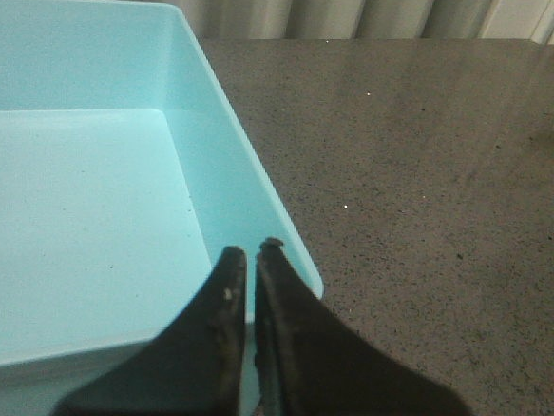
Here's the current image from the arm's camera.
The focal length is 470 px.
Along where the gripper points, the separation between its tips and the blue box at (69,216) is 190 mm.
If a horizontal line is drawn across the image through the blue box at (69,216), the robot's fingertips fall below it.
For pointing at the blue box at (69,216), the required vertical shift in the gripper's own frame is down.
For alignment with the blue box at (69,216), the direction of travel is left.
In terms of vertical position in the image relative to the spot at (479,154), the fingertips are further down.
